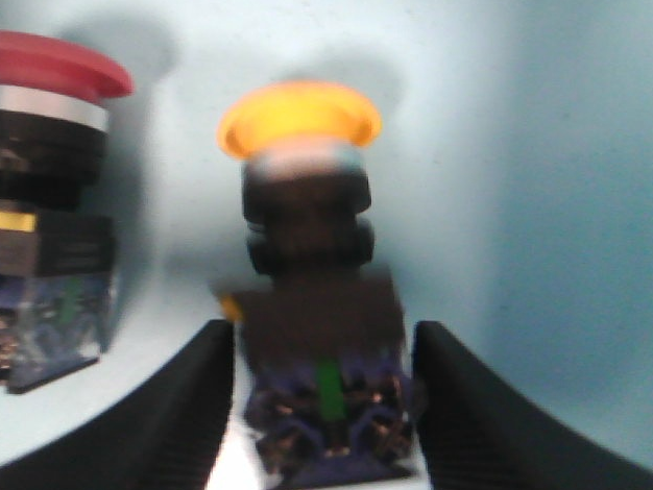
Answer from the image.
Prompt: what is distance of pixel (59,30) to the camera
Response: About 15.5 cm

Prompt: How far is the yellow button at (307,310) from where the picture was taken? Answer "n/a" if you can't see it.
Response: About 10.1 cm

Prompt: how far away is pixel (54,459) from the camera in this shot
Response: About 6.3 cm

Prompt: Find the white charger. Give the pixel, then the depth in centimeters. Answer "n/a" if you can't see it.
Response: n/a

